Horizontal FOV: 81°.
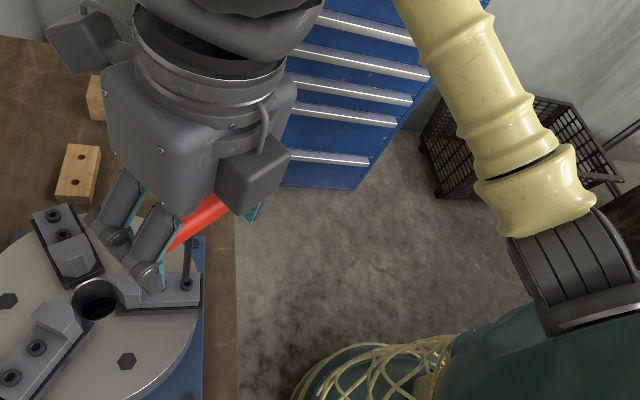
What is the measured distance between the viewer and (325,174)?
5.345 ft

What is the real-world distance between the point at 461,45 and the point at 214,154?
1.345 feet

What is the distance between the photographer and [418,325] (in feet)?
4.959

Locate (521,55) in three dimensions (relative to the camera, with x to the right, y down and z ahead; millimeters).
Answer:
(975, -699, 1819)

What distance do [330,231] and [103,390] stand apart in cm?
128.9

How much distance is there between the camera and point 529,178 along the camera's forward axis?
469mm

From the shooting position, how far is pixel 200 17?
5.43 inches

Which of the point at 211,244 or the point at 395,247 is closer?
the point at 211,244

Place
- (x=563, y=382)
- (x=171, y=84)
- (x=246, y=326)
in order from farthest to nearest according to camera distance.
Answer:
1. (x=246, y=326)
2. (x=563, y=382)
3. (x=171, y=84)

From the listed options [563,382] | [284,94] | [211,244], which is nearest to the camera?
[284,94]

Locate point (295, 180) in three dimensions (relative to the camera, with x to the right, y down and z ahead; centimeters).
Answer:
(-10.7, -8.5, 163.6)

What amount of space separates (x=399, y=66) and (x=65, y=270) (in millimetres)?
1055

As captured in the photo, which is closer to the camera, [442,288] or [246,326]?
[246,326]

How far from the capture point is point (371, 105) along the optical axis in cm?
131.3

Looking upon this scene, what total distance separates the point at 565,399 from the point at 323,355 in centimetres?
100.5

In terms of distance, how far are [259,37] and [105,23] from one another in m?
0.105

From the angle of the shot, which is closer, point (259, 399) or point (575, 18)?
point (259, 399)

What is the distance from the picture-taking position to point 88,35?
181 millimetres

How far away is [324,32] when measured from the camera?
41.17 inches

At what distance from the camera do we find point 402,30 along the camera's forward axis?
1.070m

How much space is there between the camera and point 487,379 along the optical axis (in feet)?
1.735

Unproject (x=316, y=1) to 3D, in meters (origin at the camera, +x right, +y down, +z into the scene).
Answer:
(-0.001, -0.073, 0.138)

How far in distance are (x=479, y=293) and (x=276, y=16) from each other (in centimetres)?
179.8
